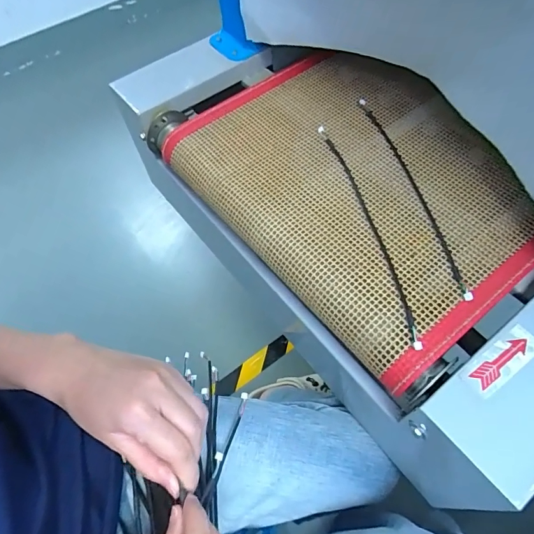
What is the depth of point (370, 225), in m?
0.39
